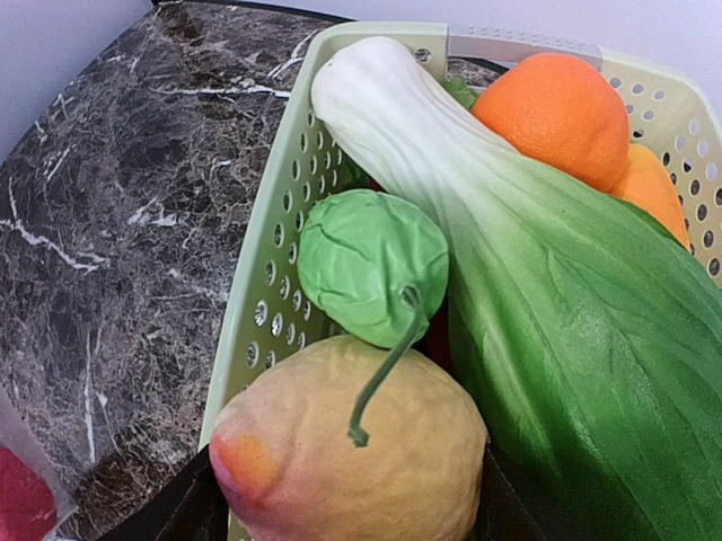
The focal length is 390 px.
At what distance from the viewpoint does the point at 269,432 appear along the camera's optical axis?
2.95 inches

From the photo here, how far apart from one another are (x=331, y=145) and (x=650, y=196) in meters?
0.15

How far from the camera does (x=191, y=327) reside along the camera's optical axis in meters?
0.21

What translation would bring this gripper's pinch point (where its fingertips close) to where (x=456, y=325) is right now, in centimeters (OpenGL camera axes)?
(3.3, 3.5, -2.3)

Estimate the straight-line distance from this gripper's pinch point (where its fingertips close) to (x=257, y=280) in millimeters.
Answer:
65

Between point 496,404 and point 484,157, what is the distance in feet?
0.24

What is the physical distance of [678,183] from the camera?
0.504ft

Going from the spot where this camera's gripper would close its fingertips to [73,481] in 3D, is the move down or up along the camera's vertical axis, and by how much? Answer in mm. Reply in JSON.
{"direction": "down", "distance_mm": 83}

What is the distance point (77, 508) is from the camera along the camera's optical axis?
170mm

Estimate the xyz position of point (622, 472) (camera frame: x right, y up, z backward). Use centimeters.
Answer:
(6.3, -4.7, -6.6)

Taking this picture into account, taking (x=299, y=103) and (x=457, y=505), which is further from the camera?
(x=299, y=103)

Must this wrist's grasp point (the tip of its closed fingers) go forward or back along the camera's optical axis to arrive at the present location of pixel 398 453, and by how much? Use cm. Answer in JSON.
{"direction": "back", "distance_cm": 1.9}

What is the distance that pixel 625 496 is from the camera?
0.06 meters

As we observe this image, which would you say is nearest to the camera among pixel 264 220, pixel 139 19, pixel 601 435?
pixel 601 435

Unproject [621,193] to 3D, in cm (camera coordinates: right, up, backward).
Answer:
(12.3, 3.6, -14.4)

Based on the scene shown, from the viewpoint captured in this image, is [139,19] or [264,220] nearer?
[264,220]

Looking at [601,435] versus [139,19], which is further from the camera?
[139,19]

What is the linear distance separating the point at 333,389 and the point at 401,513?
3.1cm

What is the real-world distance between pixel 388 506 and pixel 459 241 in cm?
7.6

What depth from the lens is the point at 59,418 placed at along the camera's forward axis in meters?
0.20

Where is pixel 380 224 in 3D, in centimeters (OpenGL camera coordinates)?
(0.8, 1.2, -9.6)

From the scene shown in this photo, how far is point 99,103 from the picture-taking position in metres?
0.31

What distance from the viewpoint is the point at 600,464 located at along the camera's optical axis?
7.0 cm

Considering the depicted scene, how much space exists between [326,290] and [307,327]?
6.3 cm

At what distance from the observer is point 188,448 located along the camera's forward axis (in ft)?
0.59

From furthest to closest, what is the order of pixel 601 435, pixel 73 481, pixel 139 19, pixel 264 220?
1. pixel 139 19
2. pixel 73 481
3. pixel 264 220
4. pixel 601 435

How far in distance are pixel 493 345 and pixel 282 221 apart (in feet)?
0.27
